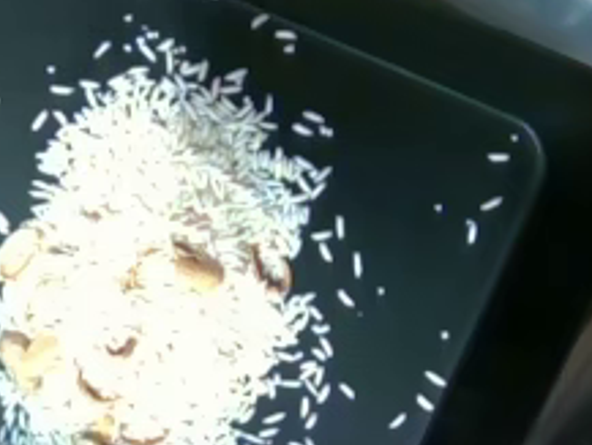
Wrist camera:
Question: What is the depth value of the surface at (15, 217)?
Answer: 266 mm

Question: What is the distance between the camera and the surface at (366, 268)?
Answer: 288 mm

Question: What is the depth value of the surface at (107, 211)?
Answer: 270 mm

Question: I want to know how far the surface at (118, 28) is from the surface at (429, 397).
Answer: 151 mm

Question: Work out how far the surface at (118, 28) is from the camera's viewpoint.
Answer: 272 mm

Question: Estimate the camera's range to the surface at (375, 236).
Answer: 289 mm

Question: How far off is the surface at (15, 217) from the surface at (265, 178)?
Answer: 79 mm

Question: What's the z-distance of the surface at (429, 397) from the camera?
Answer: 294 mm

